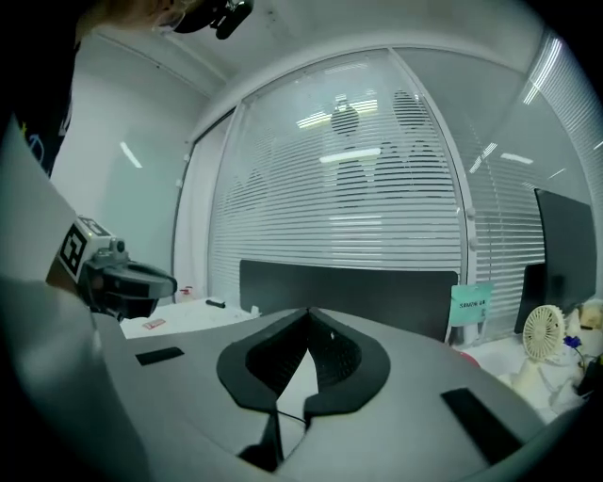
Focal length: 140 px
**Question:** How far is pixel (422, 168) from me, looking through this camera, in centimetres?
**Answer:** 37.4 cm

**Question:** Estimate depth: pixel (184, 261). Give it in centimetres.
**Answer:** 129.6 cm

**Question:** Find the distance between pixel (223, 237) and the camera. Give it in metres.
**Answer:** 0.775 m

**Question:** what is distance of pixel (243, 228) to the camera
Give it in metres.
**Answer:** 0.705 m

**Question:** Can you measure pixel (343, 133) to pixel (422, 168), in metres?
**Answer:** 0.351 m

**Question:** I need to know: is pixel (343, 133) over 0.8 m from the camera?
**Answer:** No

